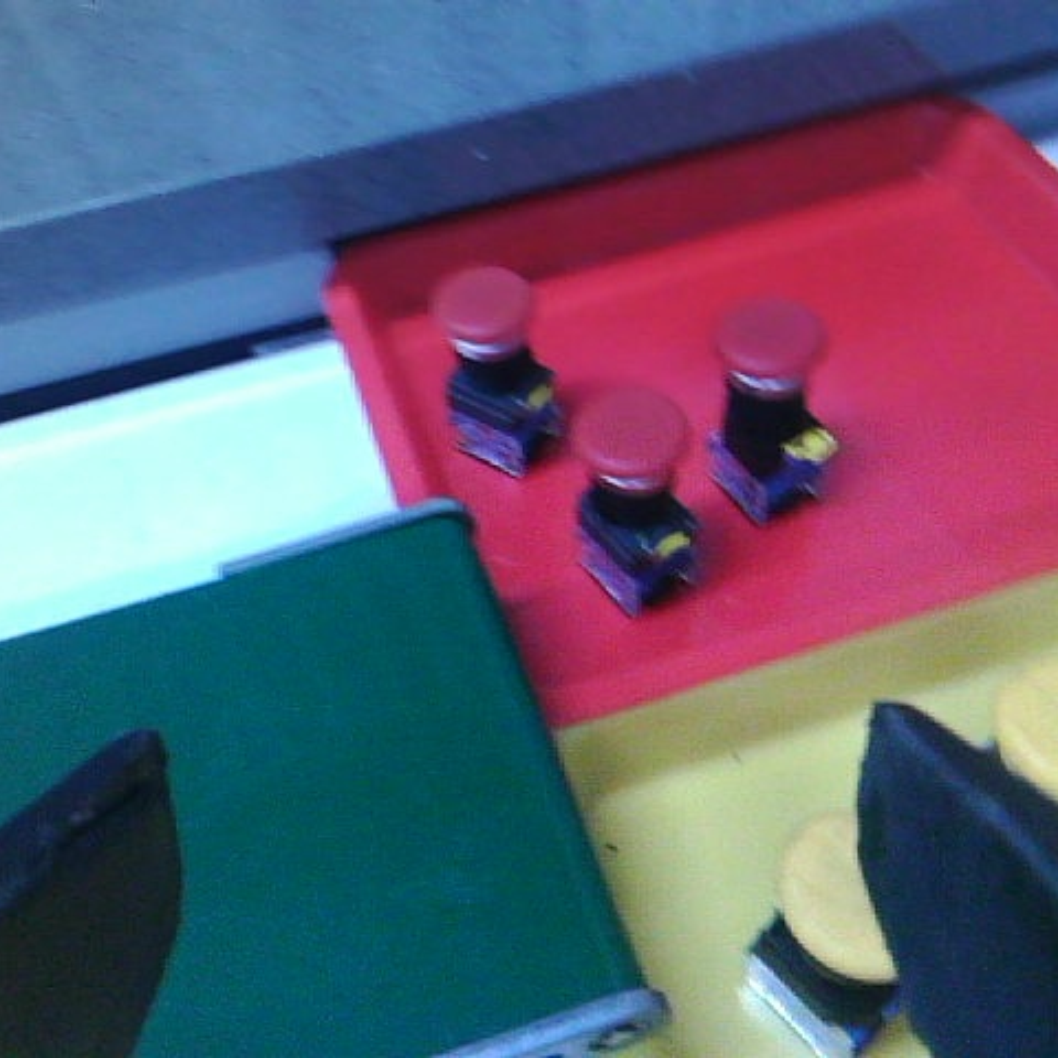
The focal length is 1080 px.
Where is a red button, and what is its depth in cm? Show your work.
Pixel: (772, 336)
Edge pixels: (719, 339), (825, 339)
Span in the image = 825 − 719 = 106 px
True span ≈ 3.5 cm
Depth = focal length × true span ÷ span in the image = 1080 × 3.5 ÷ 106 = 35.7 cm
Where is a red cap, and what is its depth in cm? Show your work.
Pixel: (631, 430)
Edge pixels: (574, 440), (686, 440)
Span in the image = 686 − 574 = 112 px
True span ≈ 3.5 cm
Depth = focal length × true span ÷ span in the image = 1080 × 3.5 ÷ 112 = 33.8 cm
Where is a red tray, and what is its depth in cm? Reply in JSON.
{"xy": [1012, 386], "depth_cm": 45.0}
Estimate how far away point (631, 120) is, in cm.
45.6
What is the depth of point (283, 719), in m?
0.30
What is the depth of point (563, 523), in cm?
42.0
